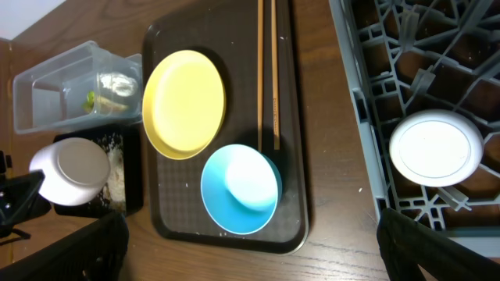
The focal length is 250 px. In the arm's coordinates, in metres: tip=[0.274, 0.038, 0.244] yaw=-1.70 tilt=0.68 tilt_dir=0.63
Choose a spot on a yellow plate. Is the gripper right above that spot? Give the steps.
Yellow plate: pixel (184, 98)
Where the gripper would land: (347, 176)
Offset right in the picture ~ -0.267 m
Offset up in the picture ~ 0.122 m
Picture right, in the arm's axes = (cos(yaw), sin(yaw)) = (cos(-1.70), sin(-1.70)) = (-0.129, -0.992)
Picture up, in the arm's axes = (-sin(yaw), cos(yaw)) = (0.992, -0.129)
Move = offset right * picture right + offset up * picture up = -0.267 * (-0.129, -0.992) + 0.122 * (0.992, -0.129) = (0.155, 0.249) m
Goal = tip + move = (0.274, 0.038) + (0.155, 0.249) = (0.429, 0.287) m
Length of the move = sqrt(0.155**2 + 0.249**2) = 0.293 m
Lined up (within 0.02 m)? 0.293 >= 0.02, so no
